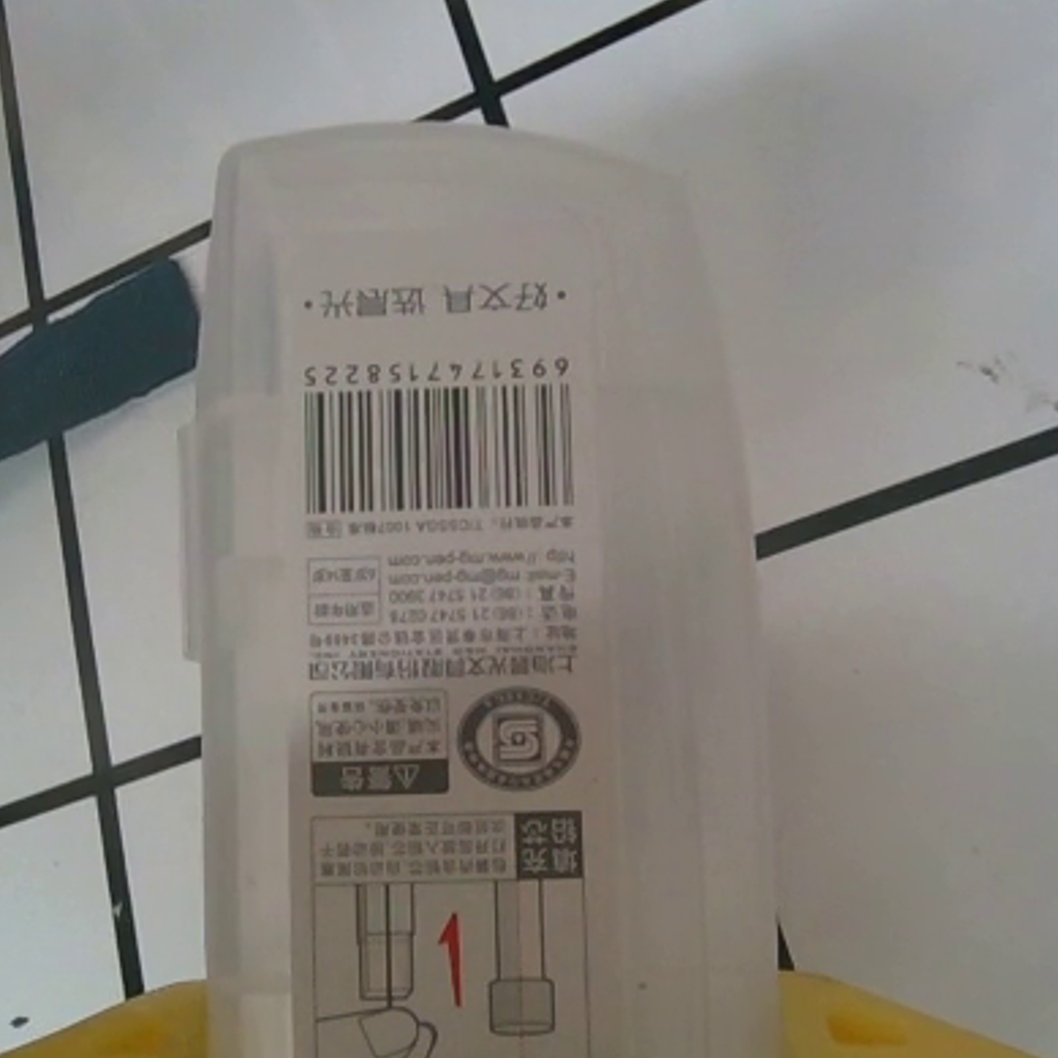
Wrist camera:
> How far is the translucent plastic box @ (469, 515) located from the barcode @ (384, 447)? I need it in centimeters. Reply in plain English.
A straight line from the translucent plastic box @ (469, 515) to the barcode @ (384, 447) would be 0.8 cm long.
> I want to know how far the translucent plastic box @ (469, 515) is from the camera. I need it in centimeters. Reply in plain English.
Measured from the camera, the translucent plastic box @ (469, 515) is 7.6 cm away.
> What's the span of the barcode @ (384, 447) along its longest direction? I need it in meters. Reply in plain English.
The longest side of the barcode @ (384, 447) is approximately 0.019 m.
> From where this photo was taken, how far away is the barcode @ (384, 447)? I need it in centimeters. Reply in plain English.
The barcode @ (384, 447) has a depth from the camera of 7.7 cm.
